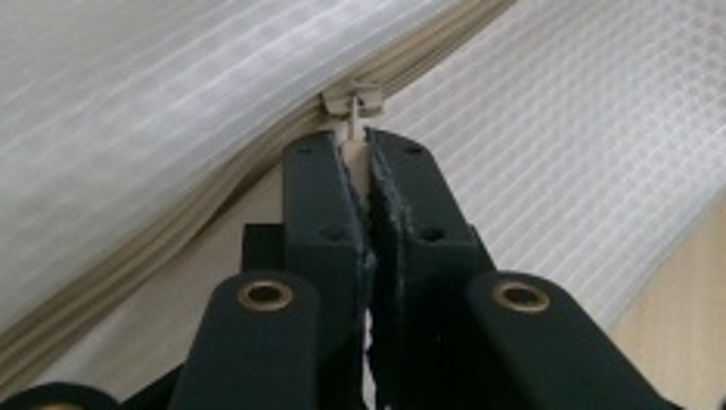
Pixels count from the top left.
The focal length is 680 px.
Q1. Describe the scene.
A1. A black two-jaw gripper holds the pull tab of a beige zipper. The zipper runs diagonally across a whitish, textured, translucent material. A light tan surface is visible at the lower right.

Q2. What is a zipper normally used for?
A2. A zipper is used to open and close things such as bags or clothing.

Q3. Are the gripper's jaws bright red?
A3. No, the gripper's jaws are black.

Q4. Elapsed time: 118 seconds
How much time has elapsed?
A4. 118 seconds have elapsed.

Q5. Which of the two, the beige zipper at (501, 7) or the point at (715, 41), is further from the camera?
A5. Of the pair the beige zipper at (501, 7) and the point at (715, 41), the one farther out is the point at (715, 41).

